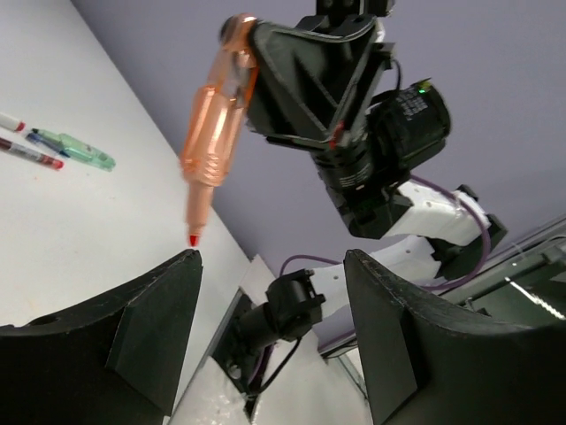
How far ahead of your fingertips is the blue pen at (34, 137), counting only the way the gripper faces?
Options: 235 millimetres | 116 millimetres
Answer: 235 millimetres
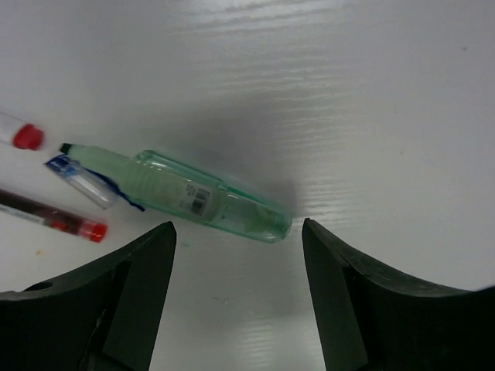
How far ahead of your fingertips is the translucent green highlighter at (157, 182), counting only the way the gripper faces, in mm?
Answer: 18 millimetres
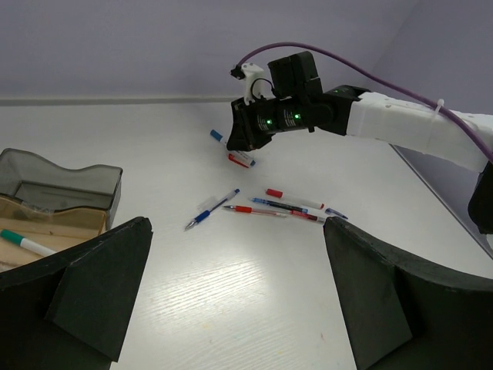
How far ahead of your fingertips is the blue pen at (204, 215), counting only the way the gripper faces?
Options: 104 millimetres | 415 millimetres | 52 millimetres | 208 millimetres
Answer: 208 millimetres
